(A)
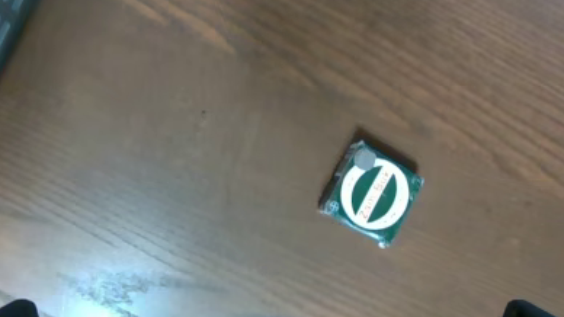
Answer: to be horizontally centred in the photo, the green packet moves left.
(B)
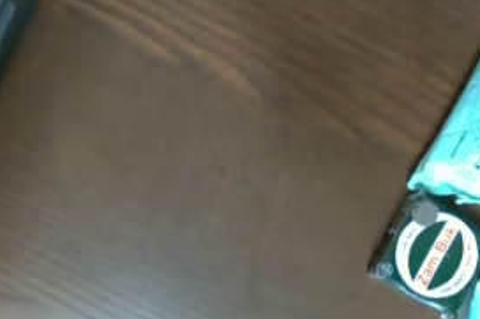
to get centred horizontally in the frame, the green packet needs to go left.
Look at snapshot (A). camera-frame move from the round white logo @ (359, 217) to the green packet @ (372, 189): 1cm right, 2cm up and 0cm forward
